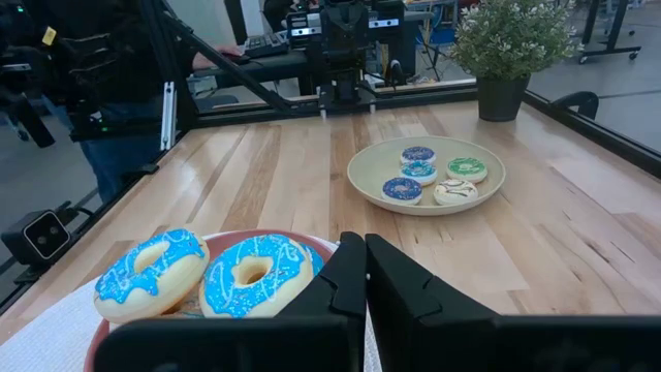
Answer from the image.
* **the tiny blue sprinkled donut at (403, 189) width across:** 0.047 m
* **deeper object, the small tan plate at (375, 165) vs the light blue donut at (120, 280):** the small tan plate
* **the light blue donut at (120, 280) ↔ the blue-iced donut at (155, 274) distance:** 0.027 m
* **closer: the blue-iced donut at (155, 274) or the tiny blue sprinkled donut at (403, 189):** the blue-iced donut
